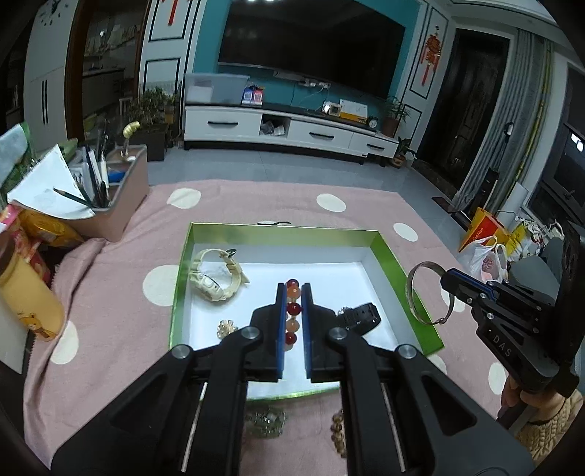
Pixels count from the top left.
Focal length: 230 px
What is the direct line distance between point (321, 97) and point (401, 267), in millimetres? 2046
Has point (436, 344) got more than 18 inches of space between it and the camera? nope
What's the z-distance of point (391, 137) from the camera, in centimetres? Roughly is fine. 215
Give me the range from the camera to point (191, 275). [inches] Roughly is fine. 9
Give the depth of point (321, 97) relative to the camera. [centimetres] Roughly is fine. 184
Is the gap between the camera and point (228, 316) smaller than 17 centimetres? nope
